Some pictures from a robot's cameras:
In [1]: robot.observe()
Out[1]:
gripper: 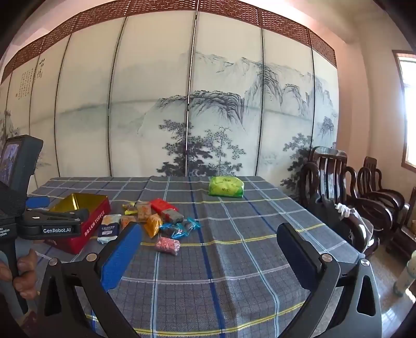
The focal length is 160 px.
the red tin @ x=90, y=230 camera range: 32 cm
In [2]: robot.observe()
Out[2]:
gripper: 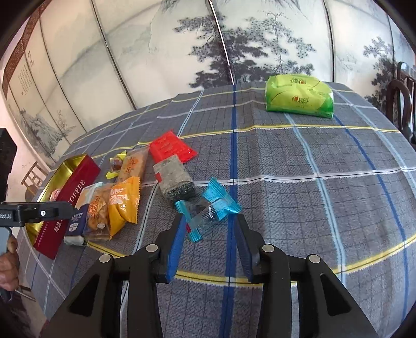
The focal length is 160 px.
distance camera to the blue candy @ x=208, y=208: 15 cm
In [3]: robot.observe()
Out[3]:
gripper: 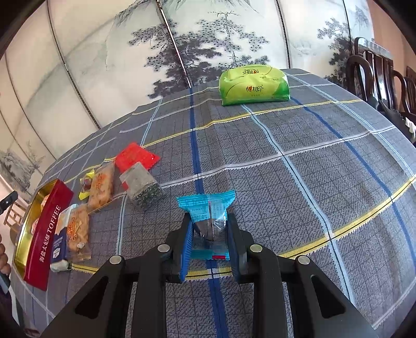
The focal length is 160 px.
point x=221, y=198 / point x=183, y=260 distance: 6 cm
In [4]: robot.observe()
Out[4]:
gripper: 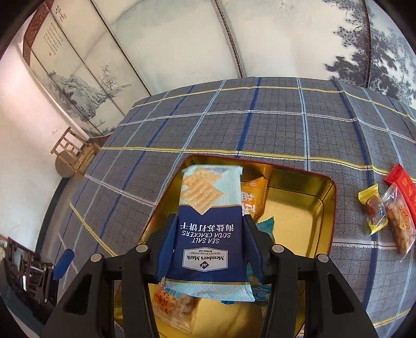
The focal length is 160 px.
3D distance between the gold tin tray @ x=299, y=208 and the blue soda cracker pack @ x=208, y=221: 14 cm
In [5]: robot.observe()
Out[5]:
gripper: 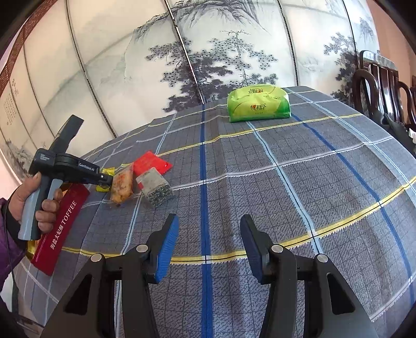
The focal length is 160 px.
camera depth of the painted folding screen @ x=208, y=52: 51 cm
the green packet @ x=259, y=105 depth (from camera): 29 cm
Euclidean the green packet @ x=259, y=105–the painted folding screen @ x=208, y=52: 44 cm
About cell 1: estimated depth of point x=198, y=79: 81 cm
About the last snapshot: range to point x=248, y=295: 10 cm
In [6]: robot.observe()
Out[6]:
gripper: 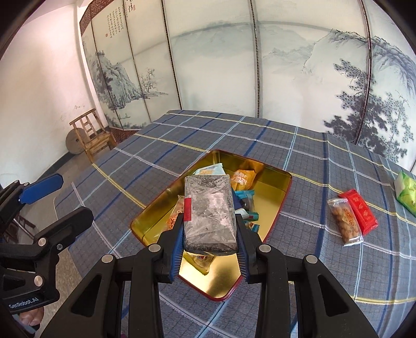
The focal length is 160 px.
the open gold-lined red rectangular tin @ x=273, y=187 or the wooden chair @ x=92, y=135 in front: The open gold-lined red rectangular tin
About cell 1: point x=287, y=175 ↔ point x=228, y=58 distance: 96 cm
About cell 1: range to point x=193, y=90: 83 cm
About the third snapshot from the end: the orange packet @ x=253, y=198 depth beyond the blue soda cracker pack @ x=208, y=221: 8 cm
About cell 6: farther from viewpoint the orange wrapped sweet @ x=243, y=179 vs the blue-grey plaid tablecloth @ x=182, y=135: The blue-grey plaid tablecloth
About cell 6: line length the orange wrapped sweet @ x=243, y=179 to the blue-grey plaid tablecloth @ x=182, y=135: 32 cm
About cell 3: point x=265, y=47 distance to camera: 49 cm
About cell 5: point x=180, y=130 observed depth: 39 cm
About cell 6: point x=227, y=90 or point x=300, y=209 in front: Point x=300, y=209
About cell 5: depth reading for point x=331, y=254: 10 cm
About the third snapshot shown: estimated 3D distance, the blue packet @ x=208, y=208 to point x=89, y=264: 17 cm
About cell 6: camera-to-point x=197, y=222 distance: 10 cm
